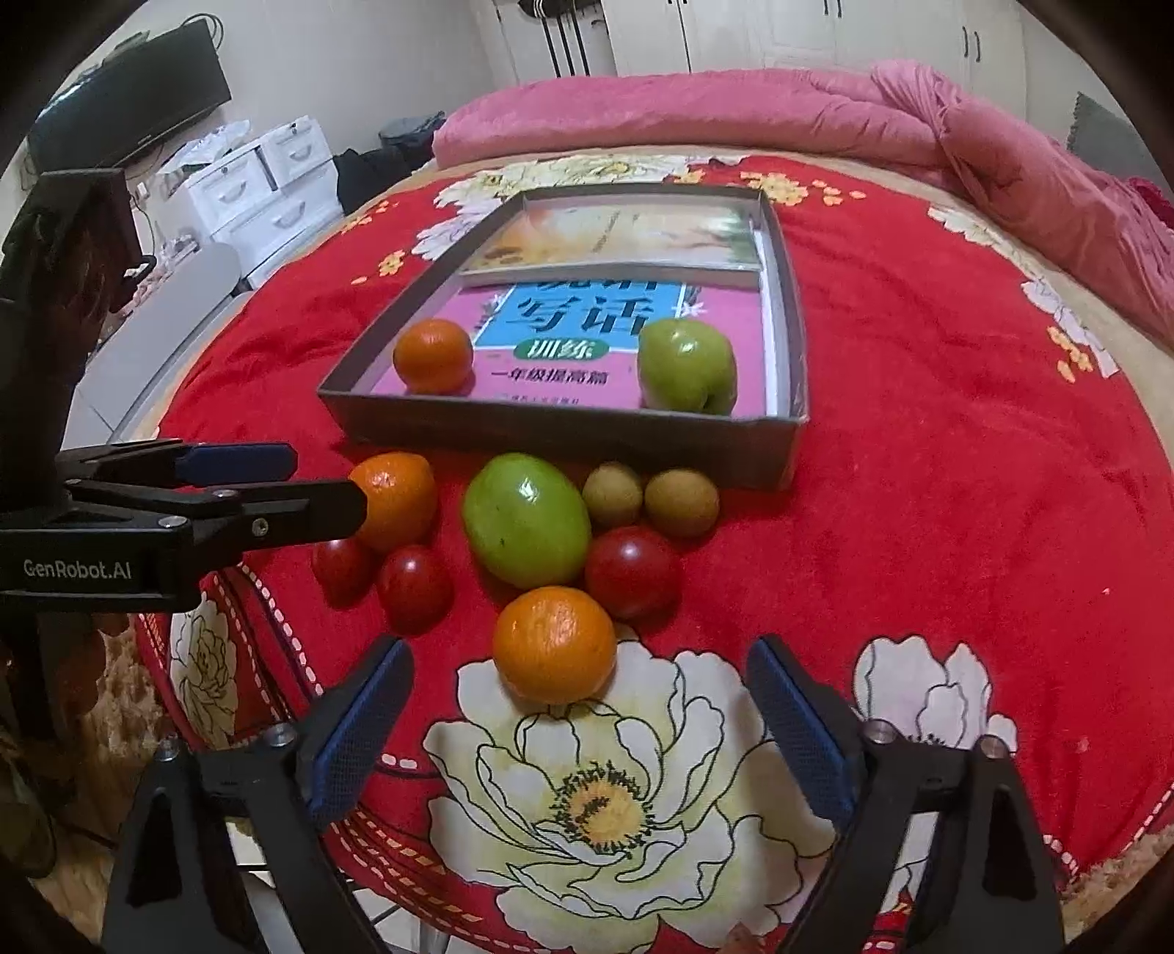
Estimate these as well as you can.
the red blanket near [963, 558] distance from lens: 123 mm
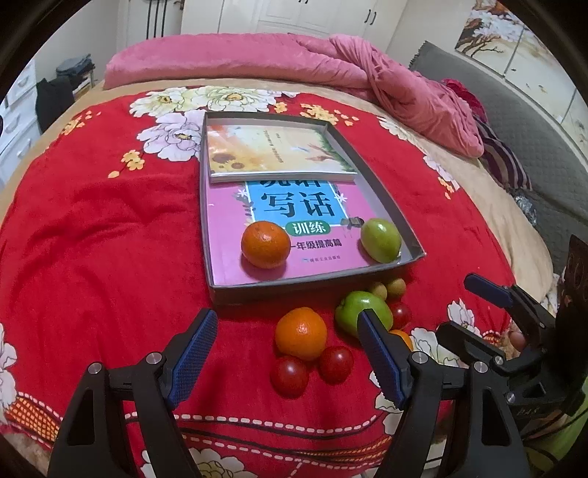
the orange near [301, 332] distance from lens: 155 mm
